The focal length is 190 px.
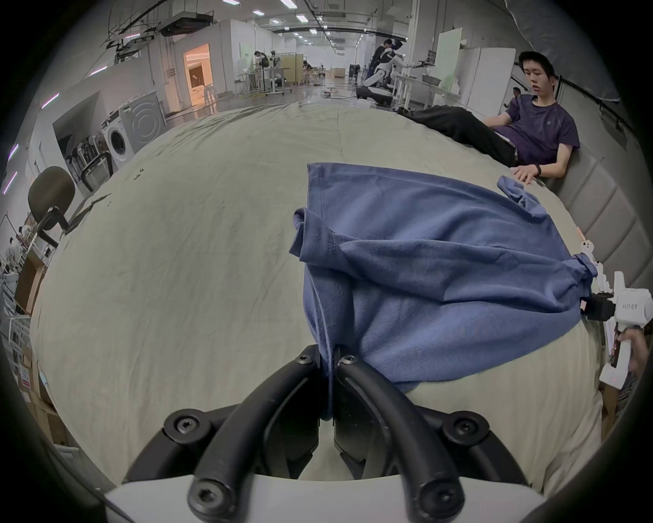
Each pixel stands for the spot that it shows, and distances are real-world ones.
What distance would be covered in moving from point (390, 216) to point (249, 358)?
0.187m

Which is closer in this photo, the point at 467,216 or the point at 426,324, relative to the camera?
the point at 426,324

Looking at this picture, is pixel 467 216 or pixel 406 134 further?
pixel 406 134

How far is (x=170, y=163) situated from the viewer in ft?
1.049

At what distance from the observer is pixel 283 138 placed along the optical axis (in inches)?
13.96

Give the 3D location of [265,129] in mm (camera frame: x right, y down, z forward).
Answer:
(-155, -338, 401)

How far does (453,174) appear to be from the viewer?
31.7cm

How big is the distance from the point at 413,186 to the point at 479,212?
0.100m

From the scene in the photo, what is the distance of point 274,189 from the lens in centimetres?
24.1

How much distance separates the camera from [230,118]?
1.688 ft

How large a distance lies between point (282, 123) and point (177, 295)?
495mm

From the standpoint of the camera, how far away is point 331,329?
11.4 cm

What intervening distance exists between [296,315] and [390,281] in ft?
0.257

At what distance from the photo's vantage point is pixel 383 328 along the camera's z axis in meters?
0.132

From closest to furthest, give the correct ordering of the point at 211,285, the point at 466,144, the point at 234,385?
the point at 234,385 < the point at 211,285 < the point at 466,144

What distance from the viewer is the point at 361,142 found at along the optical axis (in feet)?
1.173

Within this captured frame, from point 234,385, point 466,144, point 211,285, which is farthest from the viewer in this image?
point 466,144

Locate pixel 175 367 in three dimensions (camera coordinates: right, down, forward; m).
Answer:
(-0.127, 0.088, 0.113)

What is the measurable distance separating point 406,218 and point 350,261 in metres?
0.102

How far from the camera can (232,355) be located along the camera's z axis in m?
0.127

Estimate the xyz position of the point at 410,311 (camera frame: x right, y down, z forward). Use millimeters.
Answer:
(65, 38, 139)

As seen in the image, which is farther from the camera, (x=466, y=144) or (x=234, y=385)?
(x=466, y=144)

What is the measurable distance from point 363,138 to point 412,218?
0.963ft
